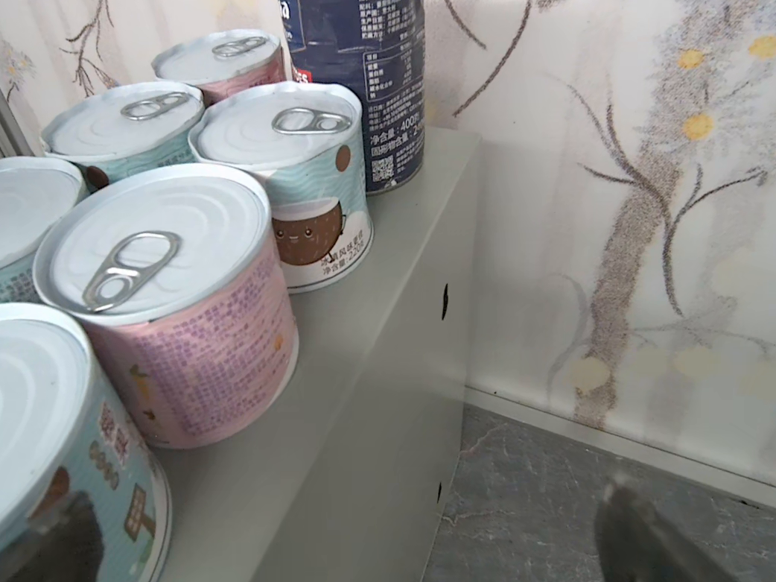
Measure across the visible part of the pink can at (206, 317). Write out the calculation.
Real size ≈ 9.5 cm
Opposite edges: (110, 186), (270, 403)
Apparent size = sqrt((270 - 110)^2 + (403 - 186)^2) = 270 px
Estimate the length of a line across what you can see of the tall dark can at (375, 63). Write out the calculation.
Real size ≈ 6.5 cm
Opposite edges: (292, 64), (424, 63)
Apparent size = sqrt((424 - 292)^2 + (64 - 63)^2) = 132 px
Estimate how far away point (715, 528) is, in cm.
45.6
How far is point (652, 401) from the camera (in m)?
0.517
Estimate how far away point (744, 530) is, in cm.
45.2
